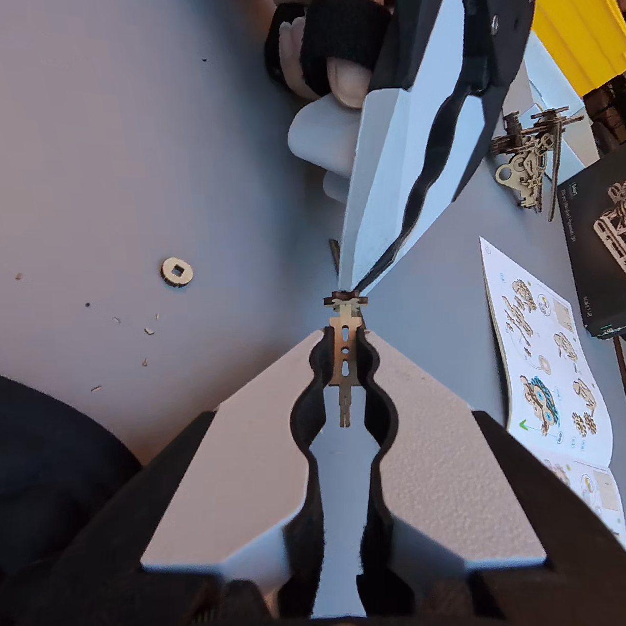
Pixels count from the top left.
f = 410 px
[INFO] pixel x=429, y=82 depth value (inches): 6
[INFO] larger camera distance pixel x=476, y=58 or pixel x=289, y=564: pixel x=476, y=58
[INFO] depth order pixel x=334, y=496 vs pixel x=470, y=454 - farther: pixel x=334, y=496
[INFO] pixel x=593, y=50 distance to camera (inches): 21
